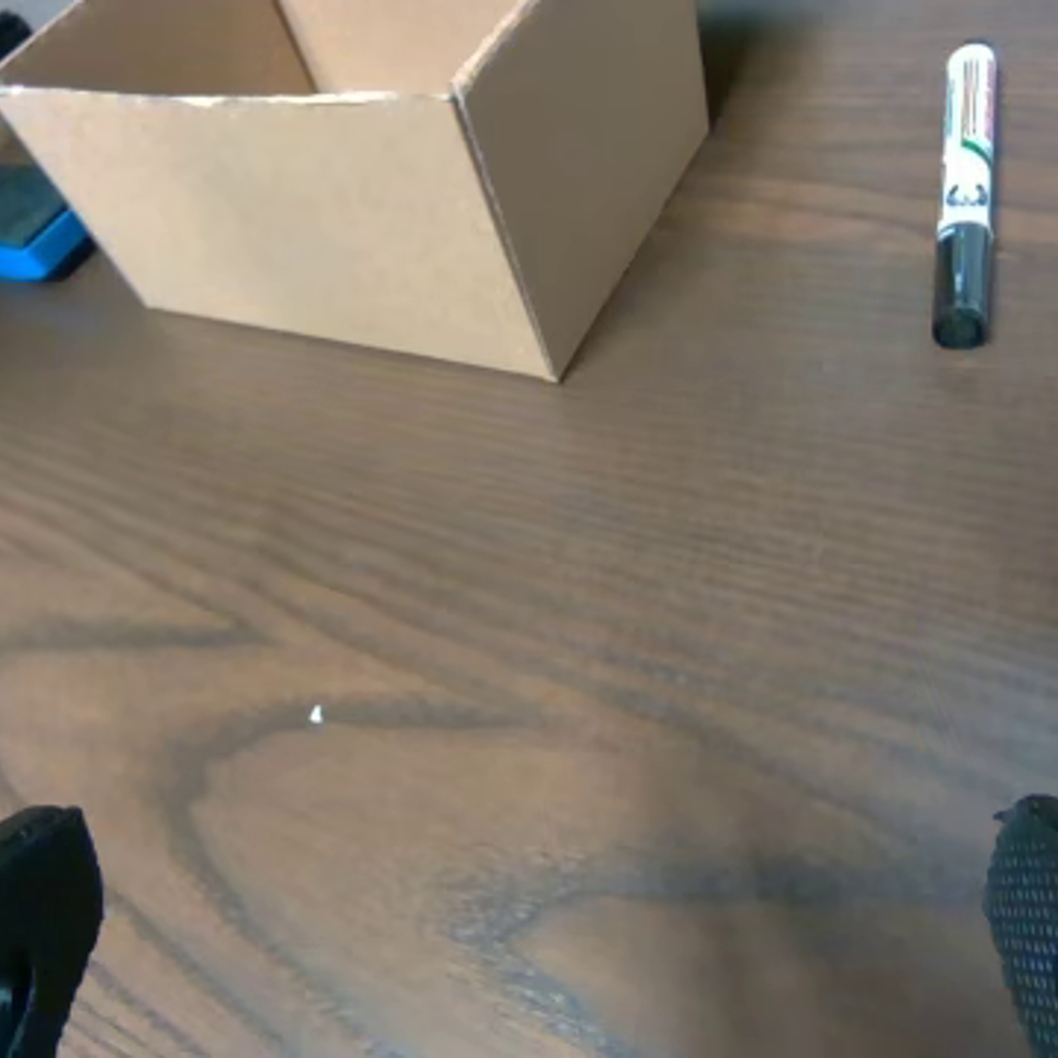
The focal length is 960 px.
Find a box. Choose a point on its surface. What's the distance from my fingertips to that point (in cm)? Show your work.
Where the fingertips would meet: pixel (530, 875), depth ≈ 9.5 cm
Box: pixel (354, 171), depth ≈ 24.9 cm
Forward = object depth − fingertip depth = 24.9 − 9.5 = 15.4 cm
Right of the fingertips ≈ -4.6 cm
Down from the fingertips ≈ -12.7 cm
Straight-line distance = √(forward² + right² + down²) = √(15.4² + (-4.6)² + (-12.7)²) = 20.5 cm
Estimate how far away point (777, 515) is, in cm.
24.8
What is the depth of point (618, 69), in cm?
28.7
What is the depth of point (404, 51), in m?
0.389
